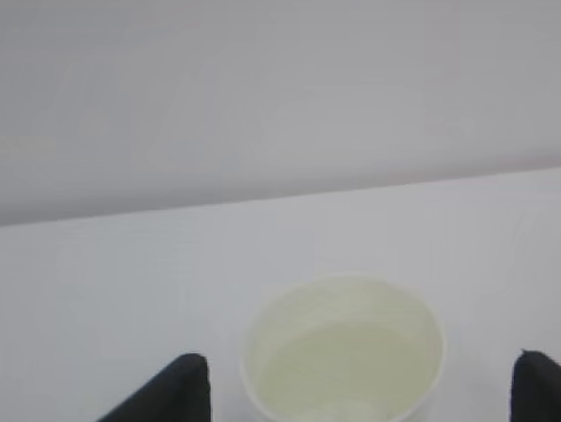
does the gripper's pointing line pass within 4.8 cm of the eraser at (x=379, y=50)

Not visible.

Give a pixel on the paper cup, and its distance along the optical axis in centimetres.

(x=342, y=387), 23.7 cm

